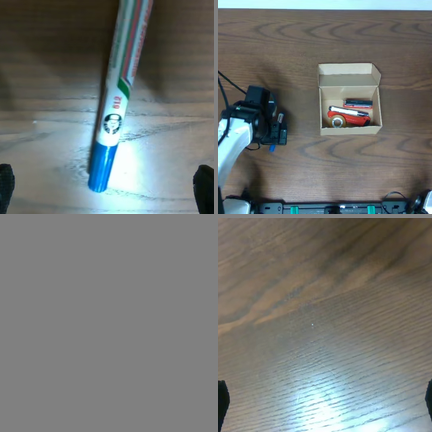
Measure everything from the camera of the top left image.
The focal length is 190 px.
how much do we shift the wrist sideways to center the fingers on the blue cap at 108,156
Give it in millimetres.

Right by 5 mm.

